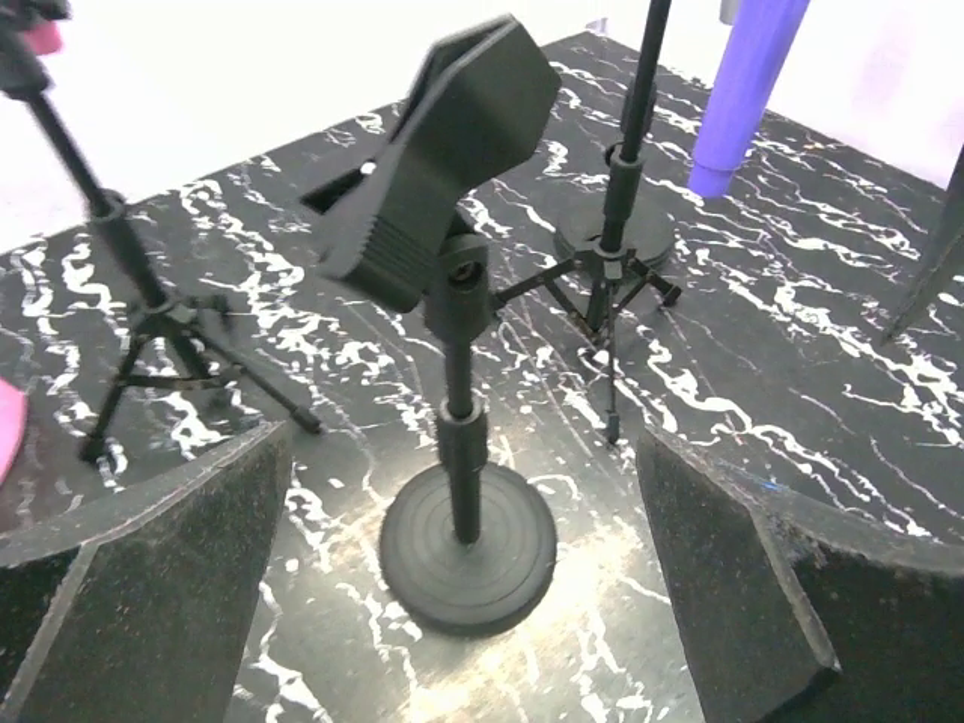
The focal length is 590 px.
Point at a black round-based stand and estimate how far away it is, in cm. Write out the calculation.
Position in the image: (467, 591)
Edges: (380, 550), (555, 550)
Size in the image = 555 - 380 = 175 px
True size: about 10.6 cm
Depth = focal length * true size / size in the image = 590 * 10.6 / 175 = 35.7 cm
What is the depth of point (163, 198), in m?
0.607
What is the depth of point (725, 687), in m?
0.100
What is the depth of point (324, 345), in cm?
47.5
